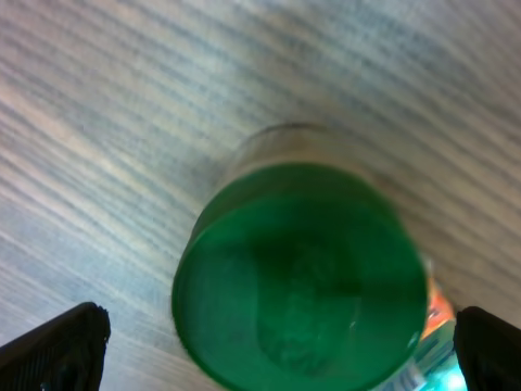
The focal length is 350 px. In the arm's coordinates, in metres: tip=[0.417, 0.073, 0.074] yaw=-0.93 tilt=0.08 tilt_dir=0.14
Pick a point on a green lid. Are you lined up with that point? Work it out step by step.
Green lid: pixel (300, 298)
Going straight down, the gripper lands at: (288, 323)
Offset right in the picture ≈ 0.002 m
Offset up in the picture ≈ 0.016 m
Picture right, in the arm's axes = (cos(yaw), sin(yaw)) = (cos(-0.93), sin(-0.93)) = (0.598, -0.802)
Picture up, in the arm's axes = (-sin(yaw), cos(yaw)) = (0.802, 0.598)
Move = offset right * picture right + offset up * picture up = 0.002 * (0.598, -0.802) + 0.016 * (0.802, 0.598) = (0.014, 0.008) m
Target = tip + move = (0.417, 0.073) + (0.014, 0.008) = (0.431, 0.081) m
Length of the move = sqrt(0.014^2 + 0.008^2) = 0.016 m
Lined up (within 0.02 m)? 0.016 < 0.02, so yes
